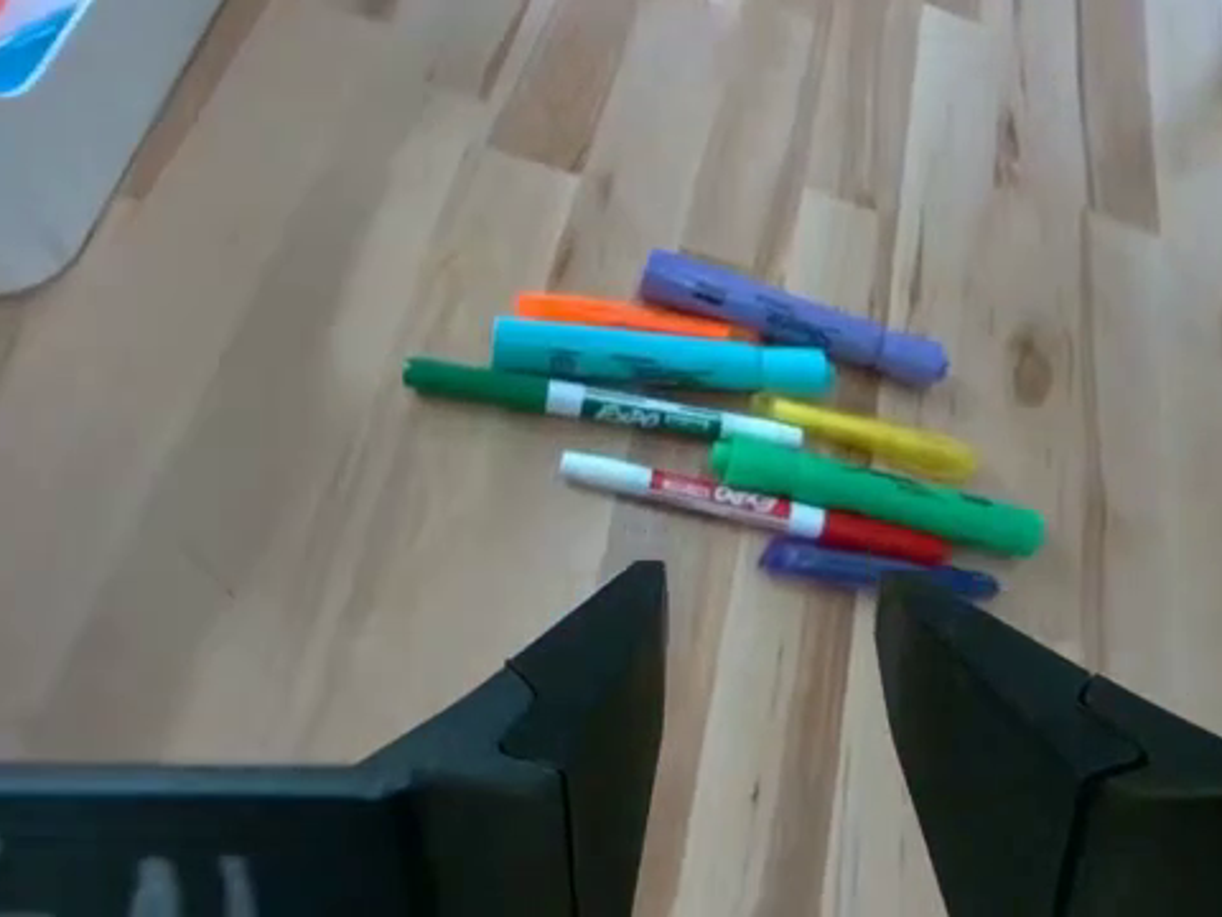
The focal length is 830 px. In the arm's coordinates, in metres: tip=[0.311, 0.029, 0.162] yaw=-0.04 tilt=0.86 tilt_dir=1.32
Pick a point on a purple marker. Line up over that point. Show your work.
Purple marker: at (688, 284)
Going straight down, the gripper lands at: (628, 774)
Offset right in the image: about 0.010 m
Offset up in the image: about 0.164 m
Image right, in the arm's axes = (cos(yaw), sin(yaw)) = (cos(-0.04), sin(-0.04)) = (0.999, -0.040)
Image up, in the arm's axes = (-sin(yaw), cos(yaw)) = (0.040, 0.999)
Move = offset right * image right + offset up * image up = 0.010 * (0.999, -0.040) + 0.164 * (0.040, 0.999) = (0.017, 0.163) m
New position = tip + move = (0.311, 0.029) + (0.017, 0.163) = (0.328, 0.192) m
Distance to move = sqrt(0.017^2 + 0.163^2) = 0.164 m
Lined up before the move (within 0.02 m)? 0.164 >= 0.02, so no
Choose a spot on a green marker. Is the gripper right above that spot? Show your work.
Green marker: at (754, 467)
Going straight down, the gripper lands at: (628, 774)
Offset right in the image: about 0.036 m
Offset up in the image: about 0.097 m
Image right, in the arm's axes = (cos(yaw), sin(yaw)) = (cos(-0.04), sin(-0.04)) = (0.999, -0.040)
Image up, in the arm's axes = (-sin(yaw), cos(yaw)) = (0.040, 0.999)
Move = offset right * image right + offset up * image up = 0.036 * (0.999, -0.040) + 0.097 * (0.040, 0.999) = (0.040, 0.095) m
New position = tip + move = (0.311, 0.029) + (0.040, 0.095) = (0.351, 0.124) m
Distance to move = sqrt(0.040^2 + 0.095^2) = 0.103 m
Lined up (within 0.02 m)? 0.103 >= 0.02, so no
